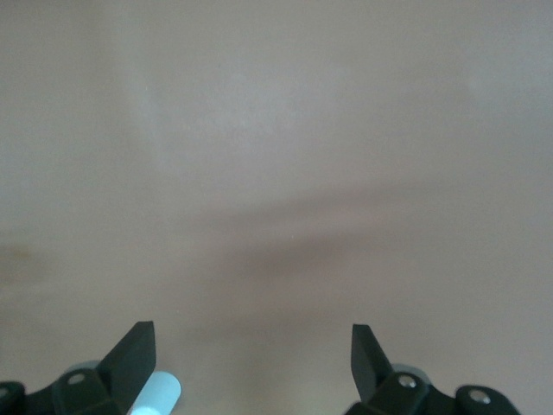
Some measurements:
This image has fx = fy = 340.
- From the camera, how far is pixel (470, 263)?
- 61.1 cm
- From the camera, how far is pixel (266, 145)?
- 57.0 cm
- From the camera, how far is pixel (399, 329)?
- 63.3 cm
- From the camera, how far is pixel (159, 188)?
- 58.1 cm
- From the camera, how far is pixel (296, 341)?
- 63.6 cm
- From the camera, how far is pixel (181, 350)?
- 63.8 cm
